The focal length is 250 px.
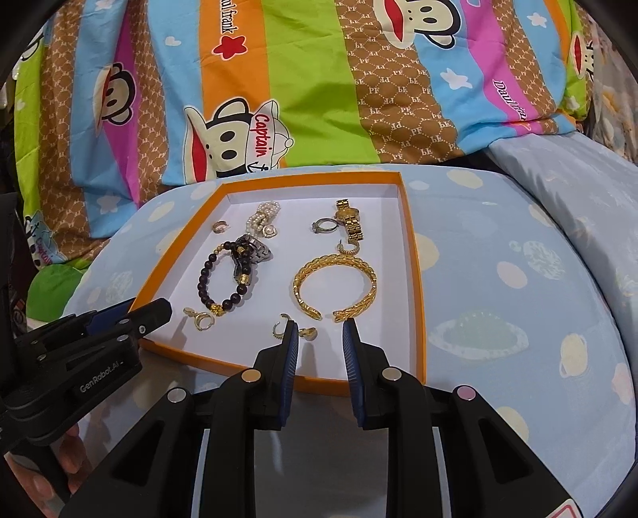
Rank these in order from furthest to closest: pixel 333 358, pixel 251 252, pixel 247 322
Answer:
pixel 251 252, pixel 247 322, pixel 333 358

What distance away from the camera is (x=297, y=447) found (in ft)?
0.348

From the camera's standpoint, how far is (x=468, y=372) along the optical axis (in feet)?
0.388

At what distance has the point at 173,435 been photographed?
0.152ft

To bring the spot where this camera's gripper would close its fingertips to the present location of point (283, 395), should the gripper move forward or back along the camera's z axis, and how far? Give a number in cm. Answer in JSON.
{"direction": "back", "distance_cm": 5.7}

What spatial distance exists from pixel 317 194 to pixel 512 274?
0.211m

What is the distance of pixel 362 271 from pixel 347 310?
0.134ft

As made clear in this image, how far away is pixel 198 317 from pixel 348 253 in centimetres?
12.9

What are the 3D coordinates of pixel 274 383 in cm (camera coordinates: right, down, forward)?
(-1.5, 3.9, 7.6)

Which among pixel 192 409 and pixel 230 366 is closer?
pixel 192 409

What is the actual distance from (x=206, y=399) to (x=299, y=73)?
46.3cm

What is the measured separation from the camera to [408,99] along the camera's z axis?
1.087ft

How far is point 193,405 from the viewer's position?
0.063 meters

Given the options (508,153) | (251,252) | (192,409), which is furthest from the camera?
(508,153)

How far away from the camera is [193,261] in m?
0.225

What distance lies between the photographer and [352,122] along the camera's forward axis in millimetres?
361

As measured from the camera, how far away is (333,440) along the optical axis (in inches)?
4.21

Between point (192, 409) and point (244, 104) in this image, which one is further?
point (244, 104)

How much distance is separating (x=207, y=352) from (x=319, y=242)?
0.129 meters

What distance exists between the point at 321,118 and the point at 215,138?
0.188 meters

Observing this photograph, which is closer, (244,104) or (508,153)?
(508,153)

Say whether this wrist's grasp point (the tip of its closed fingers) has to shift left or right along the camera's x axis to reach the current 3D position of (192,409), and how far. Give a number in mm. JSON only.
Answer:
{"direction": "left", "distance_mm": 42}

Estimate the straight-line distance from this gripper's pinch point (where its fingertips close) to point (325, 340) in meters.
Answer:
0.023

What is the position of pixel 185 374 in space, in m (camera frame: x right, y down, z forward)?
(-0.094, 0.074, 0.142)

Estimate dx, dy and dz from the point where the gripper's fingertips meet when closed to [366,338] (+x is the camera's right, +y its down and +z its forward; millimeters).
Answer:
(27, 7, 18)

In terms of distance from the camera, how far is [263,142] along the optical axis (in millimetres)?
388

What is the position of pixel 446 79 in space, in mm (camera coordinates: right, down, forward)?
(233, -349, 314)
